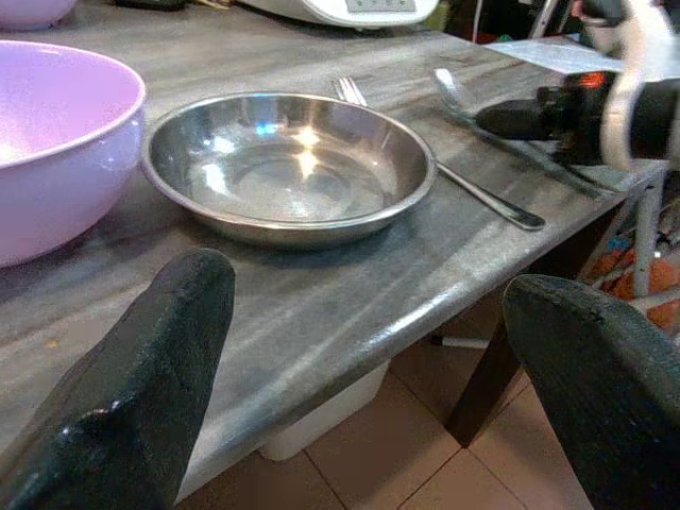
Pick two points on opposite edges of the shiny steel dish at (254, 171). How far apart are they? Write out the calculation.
True size ≈ 14.9 cm
Edge pixels: (145, 171), (436, 171)
Size in pixels = 436 - 145 = 291 px
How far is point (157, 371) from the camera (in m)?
0.061
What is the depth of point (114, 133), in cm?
16.0
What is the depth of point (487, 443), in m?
0.906
